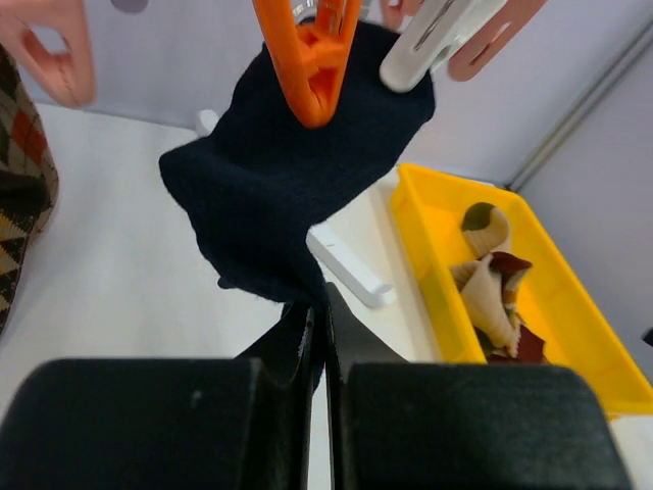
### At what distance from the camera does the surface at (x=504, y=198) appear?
It's roughly 66.9 centimeters from the lens.

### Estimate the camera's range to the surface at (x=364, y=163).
Looks like 12.5 centimeters.

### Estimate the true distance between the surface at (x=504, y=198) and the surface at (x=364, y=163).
About 61.7 centimeters apart.

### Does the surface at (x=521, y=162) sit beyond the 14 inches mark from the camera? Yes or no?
Yes.

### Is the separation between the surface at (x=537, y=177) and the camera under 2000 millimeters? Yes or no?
Yes.

